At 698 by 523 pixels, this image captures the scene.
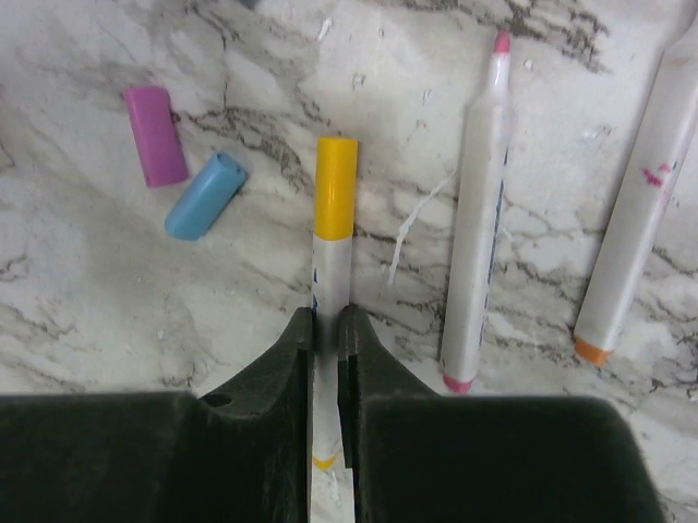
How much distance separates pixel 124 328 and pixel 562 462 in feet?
0.56

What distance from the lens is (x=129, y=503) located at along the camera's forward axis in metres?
0.03

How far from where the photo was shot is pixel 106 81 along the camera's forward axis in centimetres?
13.7

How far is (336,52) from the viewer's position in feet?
0.41

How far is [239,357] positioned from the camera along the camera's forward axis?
165mm

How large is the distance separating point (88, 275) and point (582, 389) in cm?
18.6

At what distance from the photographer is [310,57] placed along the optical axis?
0.416 feet

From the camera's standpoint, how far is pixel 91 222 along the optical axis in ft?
0.51

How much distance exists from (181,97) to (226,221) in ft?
0.14

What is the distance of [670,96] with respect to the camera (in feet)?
0.37

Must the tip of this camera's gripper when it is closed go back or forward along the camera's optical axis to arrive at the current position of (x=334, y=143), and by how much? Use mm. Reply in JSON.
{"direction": "back", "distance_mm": 25}

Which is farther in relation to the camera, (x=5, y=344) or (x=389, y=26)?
(x=5, y=344)

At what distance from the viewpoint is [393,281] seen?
0.15m

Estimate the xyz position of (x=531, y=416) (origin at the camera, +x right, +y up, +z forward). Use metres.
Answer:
(0.014, -0.012, 0.034)

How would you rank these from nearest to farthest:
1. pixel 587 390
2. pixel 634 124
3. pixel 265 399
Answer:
pixel 265 399, pixel 634 124, pixel 587 390

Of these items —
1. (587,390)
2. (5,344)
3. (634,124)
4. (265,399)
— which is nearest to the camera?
(265,399)

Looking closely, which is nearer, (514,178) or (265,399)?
(265,399)

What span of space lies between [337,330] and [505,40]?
0.09 metres

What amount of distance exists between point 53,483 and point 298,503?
0.169 feet

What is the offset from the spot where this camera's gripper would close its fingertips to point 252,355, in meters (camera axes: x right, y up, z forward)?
(-0.031, -0.017, 0.015)

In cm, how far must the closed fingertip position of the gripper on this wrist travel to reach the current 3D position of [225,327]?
4.3

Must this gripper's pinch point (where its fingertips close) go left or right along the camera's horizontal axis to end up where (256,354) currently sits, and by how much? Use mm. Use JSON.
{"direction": "left", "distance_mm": 29}

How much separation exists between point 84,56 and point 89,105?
0.048 feet

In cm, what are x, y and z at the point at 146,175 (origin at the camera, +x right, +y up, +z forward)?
(-6.4, 2.8, 13.4)

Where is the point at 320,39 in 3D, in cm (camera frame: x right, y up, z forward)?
(-0.9, 6.5, 12.5)

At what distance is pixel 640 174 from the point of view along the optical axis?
0.388 ft

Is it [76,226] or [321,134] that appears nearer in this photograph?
[321,134]
